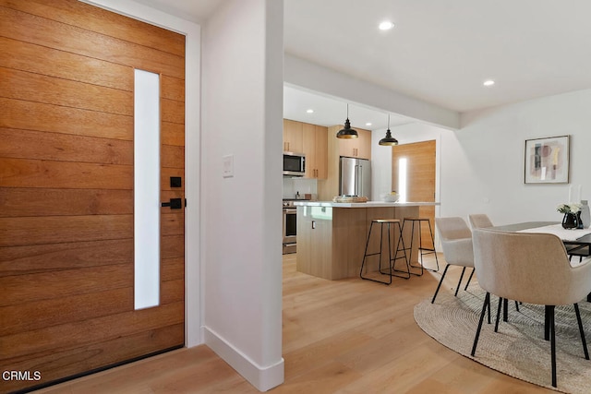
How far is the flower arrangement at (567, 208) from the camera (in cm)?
282.4
